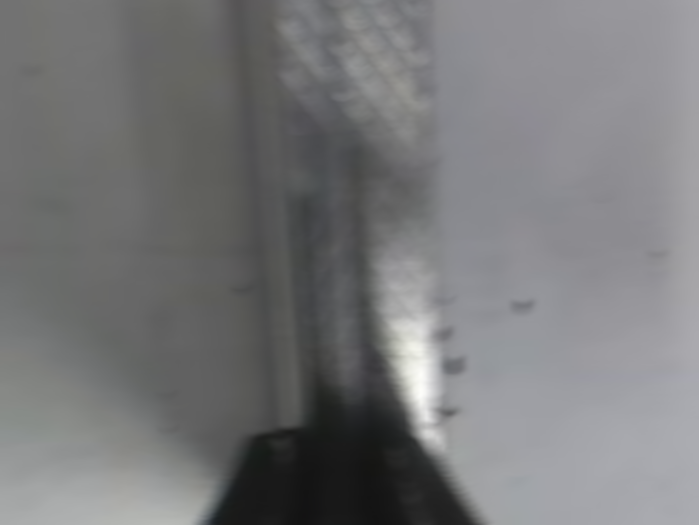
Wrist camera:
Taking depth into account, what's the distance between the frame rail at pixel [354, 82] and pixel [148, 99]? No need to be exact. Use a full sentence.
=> A string stretched from the frame rail at pixel [354, 82] to pixel [148, 99] would measure 2 centimetres.
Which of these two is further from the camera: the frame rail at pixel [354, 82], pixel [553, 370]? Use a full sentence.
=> Of the frame rail at pixel [354, 82] and pixel [553, 370], the camera is farther from pixel [553, 370].
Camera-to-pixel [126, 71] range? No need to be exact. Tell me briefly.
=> Pixel [126, 71] sits 11 centimetres from the camera.
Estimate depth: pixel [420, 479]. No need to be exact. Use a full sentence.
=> The distance from the camera to pixel [420, 479] comes out to 11 centimetres.
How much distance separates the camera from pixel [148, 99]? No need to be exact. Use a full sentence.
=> As far as I can tell, pixel [148, 99] is 11 centimetres from the camera.
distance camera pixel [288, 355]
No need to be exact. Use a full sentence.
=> From where the picture was taken, pixel [288, 355] is about 12 centimetres away.
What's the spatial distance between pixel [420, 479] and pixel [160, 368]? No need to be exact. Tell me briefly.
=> The straight-line distance between pixel [420, 479] and pixel [160, 368] is 3 centimetres.
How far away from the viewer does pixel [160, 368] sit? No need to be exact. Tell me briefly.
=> Measured from the camera, pixel [160, 368] is 12 centimetres away.
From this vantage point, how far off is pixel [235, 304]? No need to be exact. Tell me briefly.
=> Pixel [235, 304] is at a depth of 12 centimetres.
